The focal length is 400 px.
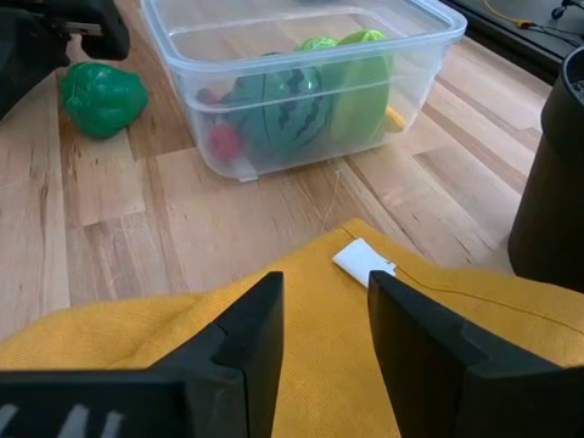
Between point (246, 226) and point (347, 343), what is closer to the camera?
point (347, 343)

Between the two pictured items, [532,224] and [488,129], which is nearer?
[532,224]

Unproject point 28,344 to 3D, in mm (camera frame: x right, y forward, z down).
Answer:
(-96, 144, 46)

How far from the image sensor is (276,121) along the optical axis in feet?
0.735

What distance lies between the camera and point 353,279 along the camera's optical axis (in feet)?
0.622

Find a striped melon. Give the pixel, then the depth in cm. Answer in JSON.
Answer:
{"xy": [280, 104], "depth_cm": 21.6}

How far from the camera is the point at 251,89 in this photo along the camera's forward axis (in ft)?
0.665

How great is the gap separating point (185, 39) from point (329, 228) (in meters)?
0.164

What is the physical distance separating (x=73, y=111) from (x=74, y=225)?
8.3cm

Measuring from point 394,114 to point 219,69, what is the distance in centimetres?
12.6

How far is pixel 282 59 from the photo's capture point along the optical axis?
7.60 inches

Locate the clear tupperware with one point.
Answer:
[177, 44]

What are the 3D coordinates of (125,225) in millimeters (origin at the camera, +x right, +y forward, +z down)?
(-93, 223, 4)

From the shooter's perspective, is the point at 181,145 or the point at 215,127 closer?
the point at 215,127

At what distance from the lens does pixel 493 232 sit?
235 mm

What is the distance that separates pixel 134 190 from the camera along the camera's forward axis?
24.2 centimetres

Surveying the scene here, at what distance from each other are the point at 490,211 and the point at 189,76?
0.192 meters

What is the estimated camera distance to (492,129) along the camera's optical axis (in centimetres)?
31.1

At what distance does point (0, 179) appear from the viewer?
0.243 metres
